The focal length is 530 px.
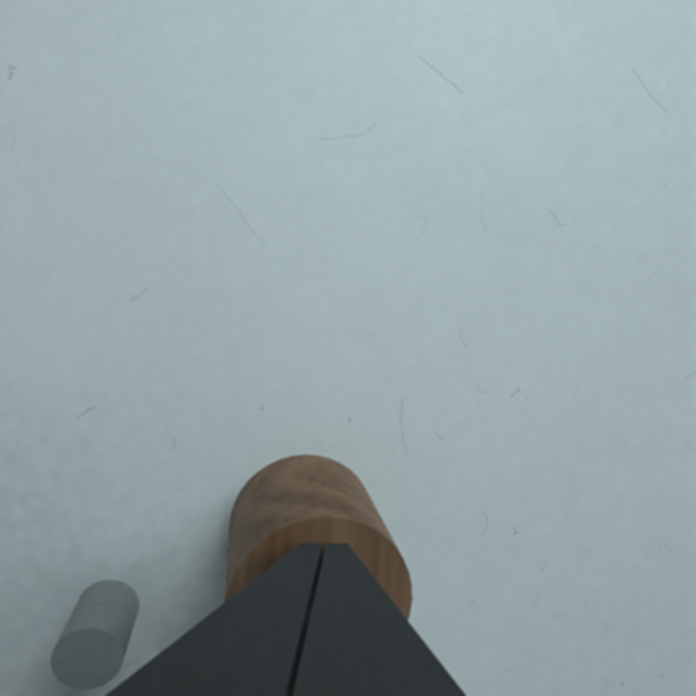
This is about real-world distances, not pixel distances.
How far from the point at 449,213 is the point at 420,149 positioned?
2.0cm

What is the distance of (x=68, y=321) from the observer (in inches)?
5.62

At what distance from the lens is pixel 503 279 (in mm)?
164

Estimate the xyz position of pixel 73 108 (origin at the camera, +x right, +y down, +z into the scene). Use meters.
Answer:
(-0.070, -0.061, 0.135)

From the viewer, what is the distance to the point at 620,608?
19.2 centimetres

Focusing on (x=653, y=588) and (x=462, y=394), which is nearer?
(x=462, y=394)

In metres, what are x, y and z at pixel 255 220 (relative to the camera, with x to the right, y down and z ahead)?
(-0.026, -0.035, 0.148)

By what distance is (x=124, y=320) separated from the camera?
0.477 ft

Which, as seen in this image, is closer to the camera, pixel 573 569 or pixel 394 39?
pixel 394 39

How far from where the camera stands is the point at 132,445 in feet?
0.494

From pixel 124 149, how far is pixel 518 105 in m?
0.112

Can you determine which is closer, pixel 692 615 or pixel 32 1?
pixel 32 1

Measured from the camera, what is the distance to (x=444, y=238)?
0.521ft

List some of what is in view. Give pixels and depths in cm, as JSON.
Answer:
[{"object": "cap", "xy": [96, 635], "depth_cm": 13.5}]

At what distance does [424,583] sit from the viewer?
0.574 feet

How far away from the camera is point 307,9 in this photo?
142mm

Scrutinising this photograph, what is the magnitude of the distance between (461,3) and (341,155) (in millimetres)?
55

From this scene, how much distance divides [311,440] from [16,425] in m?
0.081
